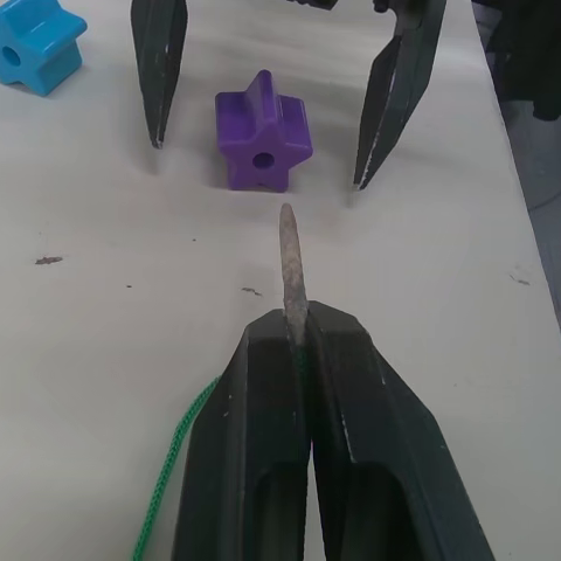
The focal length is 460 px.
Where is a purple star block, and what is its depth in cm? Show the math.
Pixel: (261, 123)
Opposite edges: (252, 82), (273, 189)
Size in the image = sqrt((273 - 252)^2 + (189 - 82)^2) = 109 px
Actual size: about 3.7 cm
Distance from the camera = focal length * actual size / size in the image = 460 * 3.7 / 109 = 15.6 cm
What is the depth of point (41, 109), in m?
0.18
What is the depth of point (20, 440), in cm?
10.5
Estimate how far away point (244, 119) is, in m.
0.15
